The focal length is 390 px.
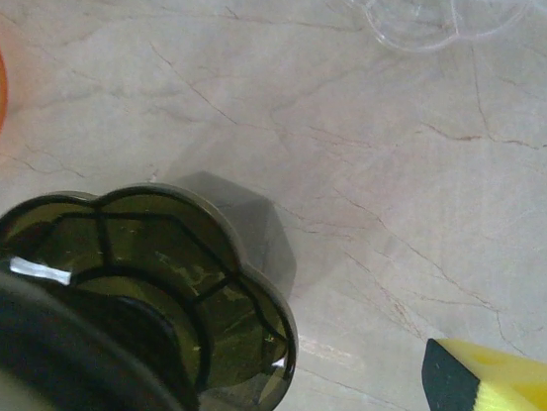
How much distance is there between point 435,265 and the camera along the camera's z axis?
7.71 inches

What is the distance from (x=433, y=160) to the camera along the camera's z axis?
0.190 metres

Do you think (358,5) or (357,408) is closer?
(358,5)

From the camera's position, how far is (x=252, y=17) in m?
0.189

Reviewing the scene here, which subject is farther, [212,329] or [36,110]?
[36,110]

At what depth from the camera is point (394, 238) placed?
19.6 centimetres

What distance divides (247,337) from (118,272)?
0.039m

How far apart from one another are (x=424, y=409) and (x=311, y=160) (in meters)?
0.147

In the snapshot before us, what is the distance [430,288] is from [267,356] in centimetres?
12.3

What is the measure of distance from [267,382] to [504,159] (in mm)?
156

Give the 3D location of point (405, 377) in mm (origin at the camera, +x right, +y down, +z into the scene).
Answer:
(70, 92, 205)

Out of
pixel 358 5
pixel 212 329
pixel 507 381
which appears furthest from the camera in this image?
pixel 358 5

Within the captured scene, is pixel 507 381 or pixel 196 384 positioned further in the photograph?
pixel 196 384

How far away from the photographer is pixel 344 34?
0.611ft

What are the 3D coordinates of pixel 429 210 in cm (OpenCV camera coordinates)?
(7.8, 0.2, 19.3)

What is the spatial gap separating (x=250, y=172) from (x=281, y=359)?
11.1 cm

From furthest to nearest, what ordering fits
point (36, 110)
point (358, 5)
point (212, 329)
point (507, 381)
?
1. point (36, 110)
2. point (358, 5)
3. point (212, 329)
4. point (507, 381)

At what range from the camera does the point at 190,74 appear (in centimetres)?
19.5

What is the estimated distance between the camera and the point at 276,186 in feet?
0.651

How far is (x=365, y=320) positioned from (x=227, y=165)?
108mm

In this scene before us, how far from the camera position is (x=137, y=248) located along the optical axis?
0.104m

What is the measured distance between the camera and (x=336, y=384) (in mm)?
209

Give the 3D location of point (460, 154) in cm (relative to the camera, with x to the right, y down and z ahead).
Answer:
(9.1, -2.5, 18.8)
